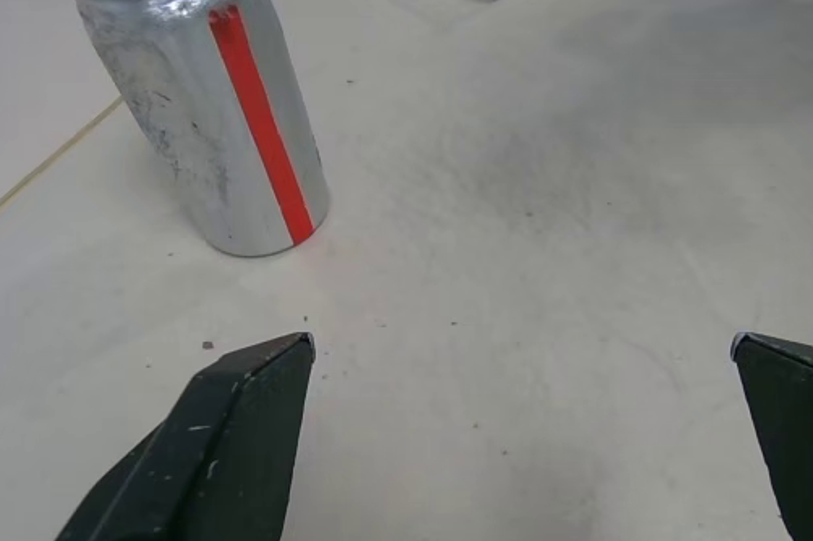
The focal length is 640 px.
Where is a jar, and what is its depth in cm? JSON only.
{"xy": [216, 96], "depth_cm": 18.6}
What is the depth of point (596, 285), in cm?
21.8
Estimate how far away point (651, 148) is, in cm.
25.6
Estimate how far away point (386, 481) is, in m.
0.181
